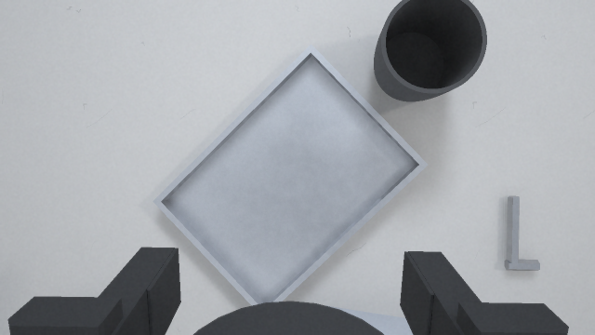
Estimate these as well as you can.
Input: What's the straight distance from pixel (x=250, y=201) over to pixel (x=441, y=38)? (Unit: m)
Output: 0.167
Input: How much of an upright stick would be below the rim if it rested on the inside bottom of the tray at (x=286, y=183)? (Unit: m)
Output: 0.011
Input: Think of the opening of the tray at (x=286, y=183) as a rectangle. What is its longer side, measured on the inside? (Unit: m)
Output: 0.142
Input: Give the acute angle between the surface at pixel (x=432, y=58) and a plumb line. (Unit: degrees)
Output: 90
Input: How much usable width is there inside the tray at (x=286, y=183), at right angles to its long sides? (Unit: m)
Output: 0.102
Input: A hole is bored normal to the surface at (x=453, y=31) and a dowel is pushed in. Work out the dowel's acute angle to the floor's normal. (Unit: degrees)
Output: 88
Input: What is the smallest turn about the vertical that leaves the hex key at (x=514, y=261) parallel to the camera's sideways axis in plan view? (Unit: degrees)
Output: 90
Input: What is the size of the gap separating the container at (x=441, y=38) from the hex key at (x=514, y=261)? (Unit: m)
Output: 0.085
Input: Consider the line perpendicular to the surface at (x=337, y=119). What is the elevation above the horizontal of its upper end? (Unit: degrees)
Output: 90
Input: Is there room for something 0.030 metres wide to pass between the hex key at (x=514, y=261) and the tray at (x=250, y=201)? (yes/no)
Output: Yes
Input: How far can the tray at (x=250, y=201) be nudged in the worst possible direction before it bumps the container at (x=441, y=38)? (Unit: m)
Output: 0.013
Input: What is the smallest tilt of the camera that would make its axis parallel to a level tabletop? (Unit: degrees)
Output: 85
